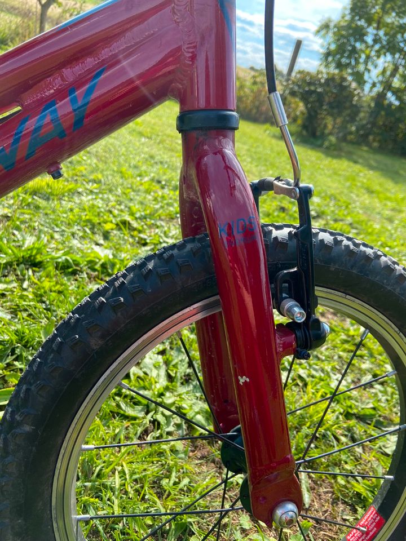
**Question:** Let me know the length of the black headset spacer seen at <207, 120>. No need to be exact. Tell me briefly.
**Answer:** 42 millimetres, roughly.

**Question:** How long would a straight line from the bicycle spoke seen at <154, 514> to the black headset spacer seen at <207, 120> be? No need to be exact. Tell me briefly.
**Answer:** Around 302 millimetres.

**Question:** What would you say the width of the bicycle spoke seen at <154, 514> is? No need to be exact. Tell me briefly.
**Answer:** About 2 millimetres, judging by the image.

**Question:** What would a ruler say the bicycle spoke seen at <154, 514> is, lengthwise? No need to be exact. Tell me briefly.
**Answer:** close to 131 millimetres

